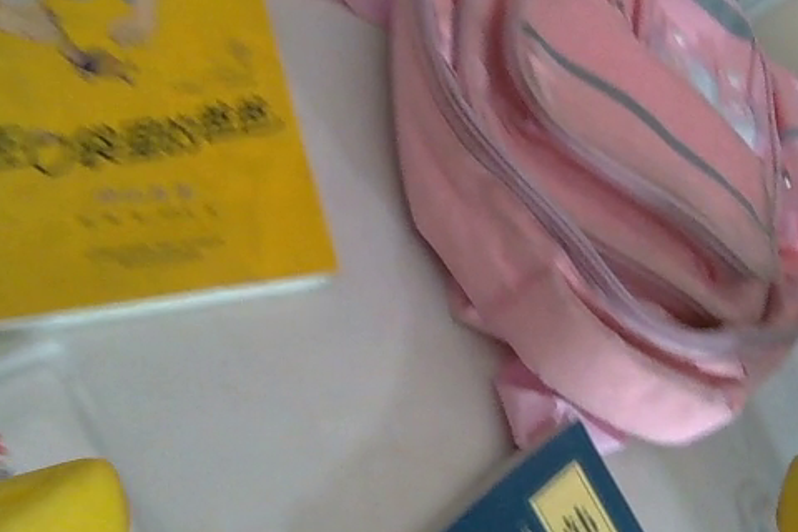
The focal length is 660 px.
Operator: To push the pink backpack @ 610,157 off the nearer of the photo's left and right edges, which side of it do I poke, left or right?
Robot: left
Operator: With respect to the yellow book @ 103,145, does a rightward slide of the gripper in the camera image move it toward it or away from it?
Robot: away from it
